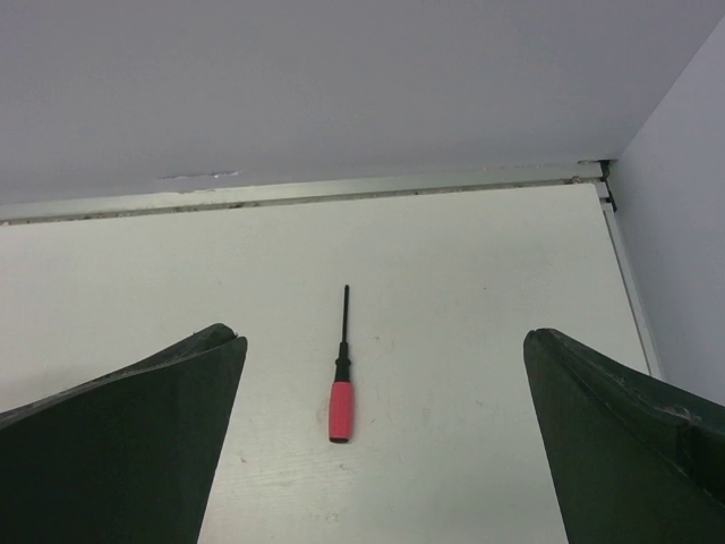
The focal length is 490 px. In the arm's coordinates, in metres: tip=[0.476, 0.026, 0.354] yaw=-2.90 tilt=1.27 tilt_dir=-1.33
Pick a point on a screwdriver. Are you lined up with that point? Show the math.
Screwdriver: at (340, 385)
Going straight down, the gripper lands at: (383, 431)
Offset right in the picture ≈ -0.041 m
Offset up in the picture ≈ 0.041 m
Picture right, in the arm's axes = (cos(yaw), sin(yaw)) = (cos(-2.90), sin(-2.90)) = (-0.971, -0.239)
Picture up, in the arm's axes = (-sin(yaw), cos(yaw)) = (0.239, -0.971)
Move = offset right × picture right + offset up × picture up = -0.041 × (-0.971, -0.239) + 0.041 × (0.239, -0.971) = (0.050, -0.030) m
New position = tip + move = (0.476, 0.026) + (0.050, -0.030) = (0.526, -0.004) m
Length of the move = √(0.050² + (-0.030)²) = 0.058 m
Lined up (within 0.02 m)? 0.058 ≥ 0.02, so no
